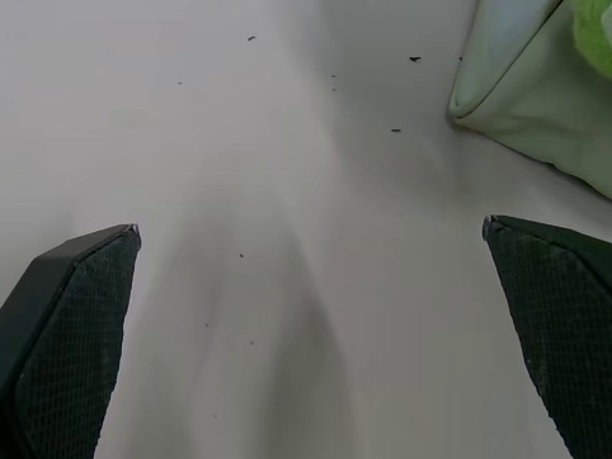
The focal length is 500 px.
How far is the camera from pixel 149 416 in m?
0.11

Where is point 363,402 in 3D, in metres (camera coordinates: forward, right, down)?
(0.124, 0.014, 0.042)

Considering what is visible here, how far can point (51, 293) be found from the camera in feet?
0.22

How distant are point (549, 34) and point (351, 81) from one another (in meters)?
0.07

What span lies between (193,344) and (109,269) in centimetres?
4.2

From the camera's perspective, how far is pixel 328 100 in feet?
0.62

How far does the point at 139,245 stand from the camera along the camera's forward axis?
10.5 cm

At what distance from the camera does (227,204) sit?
14.8cm

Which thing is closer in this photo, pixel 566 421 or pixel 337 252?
pixel 566 421

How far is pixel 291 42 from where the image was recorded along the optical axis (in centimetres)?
20.4

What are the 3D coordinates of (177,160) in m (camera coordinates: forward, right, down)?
(0.152, -0.040, -0.021)

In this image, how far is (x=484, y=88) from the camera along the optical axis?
0.18 metres

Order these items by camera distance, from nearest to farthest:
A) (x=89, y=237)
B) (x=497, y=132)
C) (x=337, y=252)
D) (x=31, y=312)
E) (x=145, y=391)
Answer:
(x=31, y=312)
(x=89, y=237)
(x=145, y=391)
(x=337, y=252)
(x=497, y=132)

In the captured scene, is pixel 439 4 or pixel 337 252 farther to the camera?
pixel 439 4

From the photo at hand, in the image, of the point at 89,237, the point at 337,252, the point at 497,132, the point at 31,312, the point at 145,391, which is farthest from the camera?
the point at 497,132

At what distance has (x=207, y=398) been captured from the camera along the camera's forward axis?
11.3cm

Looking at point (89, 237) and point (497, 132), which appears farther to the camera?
point (497, 132)

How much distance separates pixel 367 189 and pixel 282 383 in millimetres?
74

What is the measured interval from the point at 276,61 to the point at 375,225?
8.1 cm

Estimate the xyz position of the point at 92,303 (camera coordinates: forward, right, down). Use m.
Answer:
(0.075, -0.033, 0.012)

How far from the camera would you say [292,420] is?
0.383 feet

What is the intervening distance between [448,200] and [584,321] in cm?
10.5

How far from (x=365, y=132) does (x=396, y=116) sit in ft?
0.06
